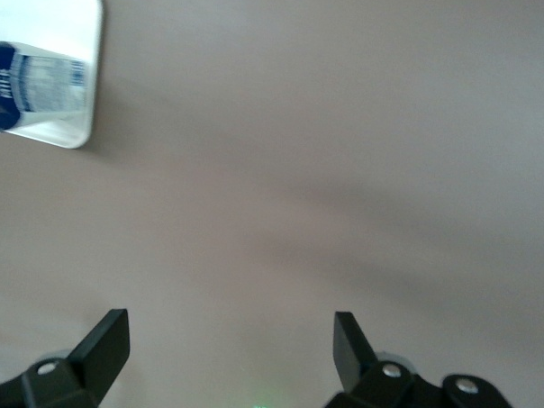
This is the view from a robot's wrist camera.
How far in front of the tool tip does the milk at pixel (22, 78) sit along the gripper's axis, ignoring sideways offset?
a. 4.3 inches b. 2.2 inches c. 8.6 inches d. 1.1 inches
c
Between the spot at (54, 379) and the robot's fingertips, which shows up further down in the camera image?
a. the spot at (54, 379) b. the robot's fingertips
a
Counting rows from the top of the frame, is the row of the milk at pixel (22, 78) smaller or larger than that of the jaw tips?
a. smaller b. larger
a
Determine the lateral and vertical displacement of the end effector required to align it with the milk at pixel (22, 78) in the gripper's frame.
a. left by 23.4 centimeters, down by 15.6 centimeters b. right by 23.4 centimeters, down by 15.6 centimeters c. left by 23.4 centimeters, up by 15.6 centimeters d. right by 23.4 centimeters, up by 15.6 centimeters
c
